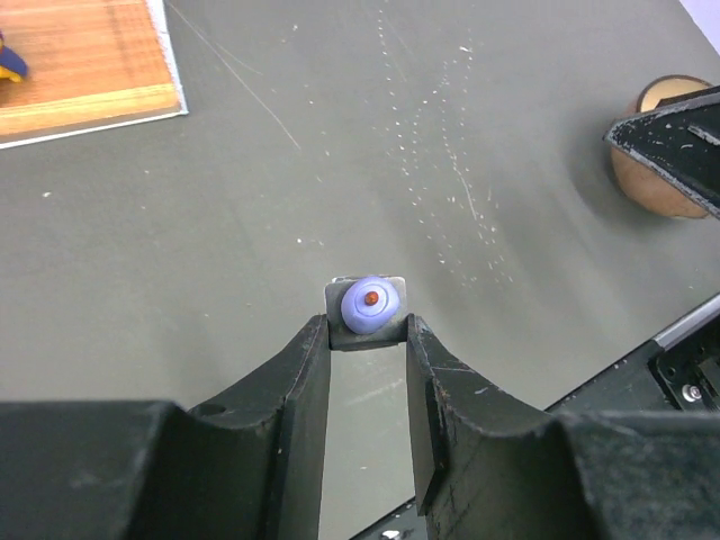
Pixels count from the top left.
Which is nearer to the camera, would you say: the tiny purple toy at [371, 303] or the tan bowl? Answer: the tiny purple toy
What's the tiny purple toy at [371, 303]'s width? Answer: approximately 1.9cm
